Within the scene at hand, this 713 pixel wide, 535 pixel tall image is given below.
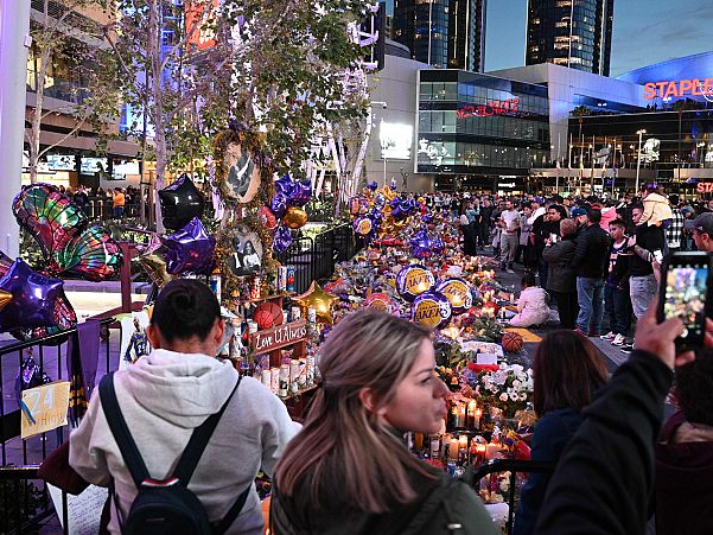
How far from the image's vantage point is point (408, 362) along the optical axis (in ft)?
5.00

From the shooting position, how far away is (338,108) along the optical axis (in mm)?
11150

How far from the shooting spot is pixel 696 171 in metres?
68.7

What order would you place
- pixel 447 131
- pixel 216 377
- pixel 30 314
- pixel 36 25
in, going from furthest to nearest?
pixel 447 131, pixel 36 25, pixel 30 314, pixel 216 377

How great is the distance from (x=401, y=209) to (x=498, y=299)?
424 cm

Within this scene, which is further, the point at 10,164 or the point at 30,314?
the point at 10,164

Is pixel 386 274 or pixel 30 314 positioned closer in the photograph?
pixel 30 314

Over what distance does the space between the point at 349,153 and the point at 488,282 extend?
812 inches

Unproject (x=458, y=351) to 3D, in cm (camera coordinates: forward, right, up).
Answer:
(614, 96, -79)

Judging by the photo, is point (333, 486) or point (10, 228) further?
point (10, 228)

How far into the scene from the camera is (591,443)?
119 cm

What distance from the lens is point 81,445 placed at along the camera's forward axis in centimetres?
218

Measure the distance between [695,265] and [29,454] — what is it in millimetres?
5199

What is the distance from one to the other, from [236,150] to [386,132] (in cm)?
4796

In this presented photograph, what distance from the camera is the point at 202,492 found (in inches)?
82.2

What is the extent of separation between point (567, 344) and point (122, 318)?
2643 mm

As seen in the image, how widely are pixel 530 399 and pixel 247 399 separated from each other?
3764 mm

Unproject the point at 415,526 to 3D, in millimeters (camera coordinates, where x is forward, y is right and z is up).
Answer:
(1280, 116, -504)

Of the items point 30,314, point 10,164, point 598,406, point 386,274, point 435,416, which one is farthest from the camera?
point 386,274

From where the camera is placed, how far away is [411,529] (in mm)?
1282

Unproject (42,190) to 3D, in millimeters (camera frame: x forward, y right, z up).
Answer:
(4325, -2043, 502)

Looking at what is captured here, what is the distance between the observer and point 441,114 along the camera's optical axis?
234 feet

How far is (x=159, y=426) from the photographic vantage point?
201 cm
